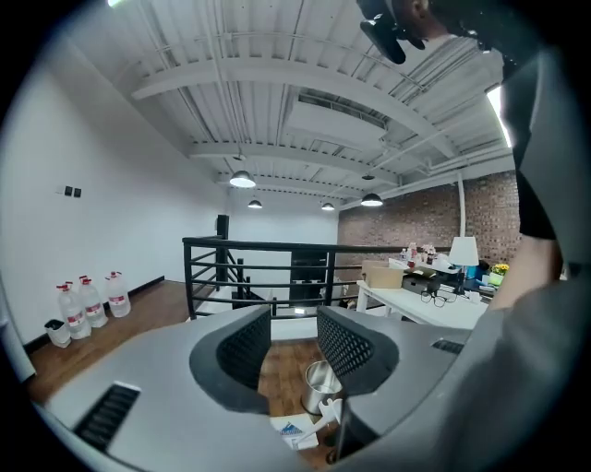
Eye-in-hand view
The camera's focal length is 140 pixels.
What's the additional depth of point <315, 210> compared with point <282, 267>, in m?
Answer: 5.08 metres
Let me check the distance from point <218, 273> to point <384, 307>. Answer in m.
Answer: 2.38 metres
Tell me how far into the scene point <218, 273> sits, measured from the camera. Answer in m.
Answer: 1.92 metres
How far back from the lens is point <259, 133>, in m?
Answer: 2.38 metres
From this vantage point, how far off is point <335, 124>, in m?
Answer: 1.69 metres
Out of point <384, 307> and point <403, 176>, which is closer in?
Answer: point <384, 307>
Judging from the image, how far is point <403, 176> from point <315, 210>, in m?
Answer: 3.82 metres
